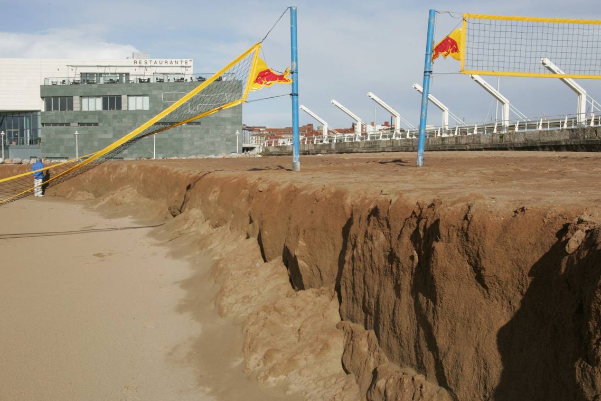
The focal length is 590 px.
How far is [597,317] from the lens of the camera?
2.82m

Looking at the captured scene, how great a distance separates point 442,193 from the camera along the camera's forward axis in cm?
530

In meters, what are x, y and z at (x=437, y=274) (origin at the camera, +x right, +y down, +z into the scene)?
(0.97, 0.53, 4.18)

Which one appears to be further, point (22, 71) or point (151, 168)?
point (22, 71)

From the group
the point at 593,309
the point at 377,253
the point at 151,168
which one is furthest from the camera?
the point at 151,168

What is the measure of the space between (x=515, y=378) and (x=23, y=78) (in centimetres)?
5815

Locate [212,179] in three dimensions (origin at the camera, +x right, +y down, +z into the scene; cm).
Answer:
(-181, -42, 1210)

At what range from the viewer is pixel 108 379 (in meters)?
5.60

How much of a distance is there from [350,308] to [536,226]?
2327 mm

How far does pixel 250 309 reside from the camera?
22.9 ft

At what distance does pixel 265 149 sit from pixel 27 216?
30.9 metres

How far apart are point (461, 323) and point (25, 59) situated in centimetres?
5781

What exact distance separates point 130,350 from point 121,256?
4.47 meters

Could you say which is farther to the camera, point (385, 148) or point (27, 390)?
point (385, 148)

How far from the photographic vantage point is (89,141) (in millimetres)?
51137

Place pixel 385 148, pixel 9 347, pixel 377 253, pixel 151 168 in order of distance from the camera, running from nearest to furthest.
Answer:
1. pixel 377 253
2. pixel 9 347
3. pixel 151 168
4. pixel 385 148

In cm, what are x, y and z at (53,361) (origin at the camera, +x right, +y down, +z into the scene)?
(-252, 164, 594)

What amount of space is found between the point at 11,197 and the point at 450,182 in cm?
1563

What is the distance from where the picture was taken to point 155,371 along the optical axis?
5.85 metres

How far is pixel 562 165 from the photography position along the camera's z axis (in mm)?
8878

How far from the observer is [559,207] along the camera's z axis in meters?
3.77

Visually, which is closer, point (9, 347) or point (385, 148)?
point (9, 347)

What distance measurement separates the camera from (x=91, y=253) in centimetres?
1080
